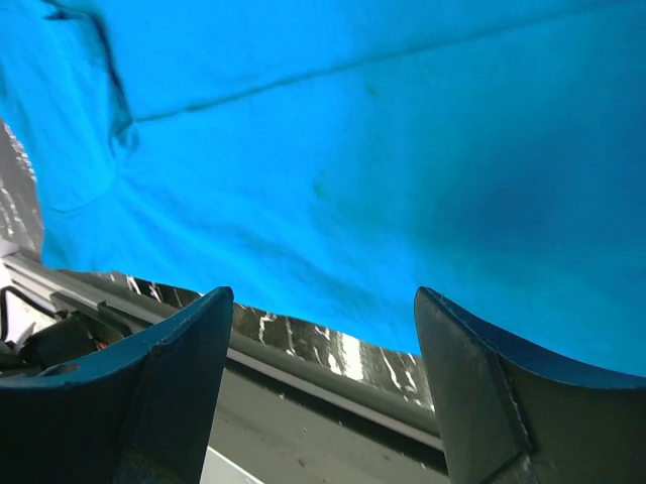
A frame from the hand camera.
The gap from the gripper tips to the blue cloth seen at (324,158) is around 6.7 cm.
